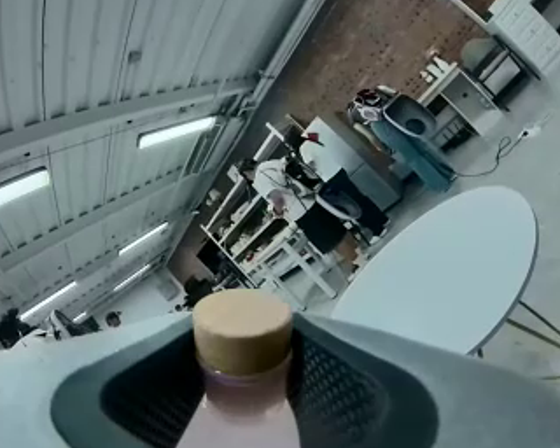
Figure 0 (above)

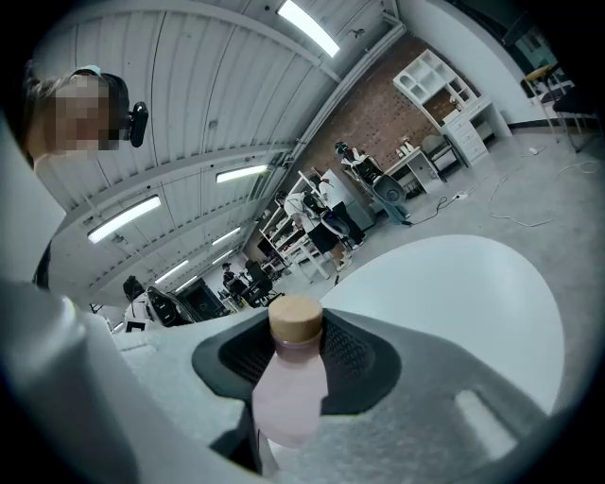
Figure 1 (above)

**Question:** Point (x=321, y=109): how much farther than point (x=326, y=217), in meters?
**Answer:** 0.38

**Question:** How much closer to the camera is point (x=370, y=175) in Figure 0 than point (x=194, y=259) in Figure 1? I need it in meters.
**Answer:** 1.28

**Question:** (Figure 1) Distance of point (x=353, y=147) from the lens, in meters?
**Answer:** 2.76

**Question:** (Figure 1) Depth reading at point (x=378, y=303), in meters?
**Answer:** 0.28

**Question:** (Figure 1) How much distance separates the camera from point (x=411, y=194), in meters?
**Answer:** 2.47

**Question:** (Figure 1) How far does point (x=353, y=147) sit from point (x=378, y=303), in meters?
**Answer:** 3.45

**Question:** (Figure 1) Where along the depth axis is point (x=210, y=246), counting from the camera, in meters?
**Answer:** 4.61

